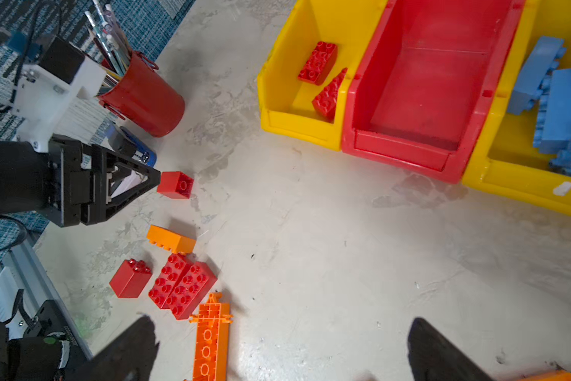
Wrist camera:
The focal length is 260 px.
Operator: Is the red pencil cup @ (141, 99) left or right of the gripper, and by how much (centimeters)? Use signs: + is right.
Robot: -23.2
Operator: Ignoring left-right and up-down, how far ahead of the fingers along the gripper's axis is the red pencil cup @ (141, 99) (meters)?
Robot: 0.375
